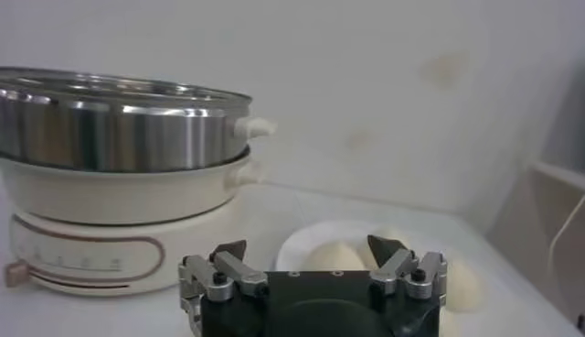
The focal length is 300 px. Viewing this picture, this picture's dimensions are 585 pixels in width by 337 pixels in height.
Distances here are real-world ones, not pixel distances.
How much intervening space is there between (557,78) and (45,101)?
87.0 centimetres

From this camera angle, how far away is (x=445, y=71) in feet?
2.129

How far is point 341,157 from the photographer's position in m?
0.700

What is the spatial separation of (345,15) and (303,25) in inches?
3.63

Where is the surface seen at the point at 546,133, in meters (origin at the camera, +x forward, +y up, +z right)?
(0.657, 0.090, 0.555)

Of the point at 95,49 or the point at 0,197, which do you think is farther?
the point at 95,49

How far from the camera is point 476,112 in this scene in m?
0.660

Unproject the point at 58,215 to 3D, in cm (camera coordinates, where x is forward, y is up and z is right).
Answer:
(25.8, -3.6, -20.5)

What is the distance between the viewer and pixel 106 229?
0.265 metres

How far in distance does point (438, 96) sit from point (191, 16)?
22.21 inches

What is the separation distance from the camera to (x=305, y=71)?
67.0 centimetres

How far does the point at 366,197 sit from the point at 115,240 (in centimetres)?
55.5

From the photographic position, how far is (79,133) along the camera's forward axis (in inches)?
9.04

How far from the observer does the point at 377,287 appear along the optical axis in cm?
15.4

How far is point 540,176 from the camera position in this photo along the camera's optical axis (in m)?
0.676

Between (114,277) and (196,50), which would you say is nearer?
(114,277)

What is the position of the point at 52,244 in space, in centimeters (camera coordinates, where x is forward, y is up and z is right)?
(26.7, -6.2, -21.7)

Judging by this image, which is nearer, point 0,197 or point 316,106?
point 0,197

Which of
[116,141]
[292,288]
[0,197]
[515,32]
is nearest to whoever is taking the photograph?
[292,288]

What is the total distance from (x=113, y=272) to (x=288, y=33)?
57.1 cm

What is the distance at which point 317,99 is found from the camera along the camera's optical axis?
68.0cm

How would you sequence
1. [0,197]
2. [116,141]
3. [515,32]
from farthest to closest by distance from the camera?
[515,32] → [0,197] → [116,141]

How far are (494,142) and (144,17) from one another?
81.6 centimetres
